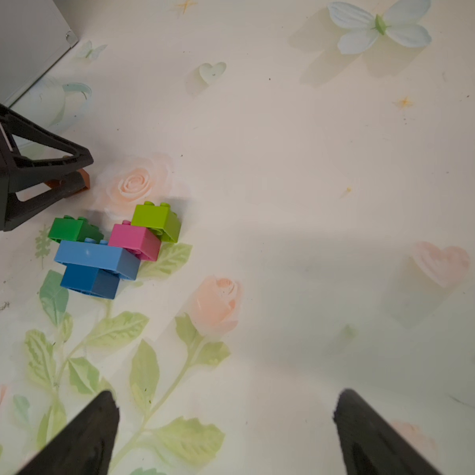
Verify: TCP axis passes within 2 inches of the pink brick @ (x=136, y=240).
no
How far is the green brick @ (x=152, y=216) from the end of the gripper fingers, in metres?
0.167
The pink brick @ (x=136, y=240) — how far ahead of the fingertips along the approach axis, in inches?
5.5
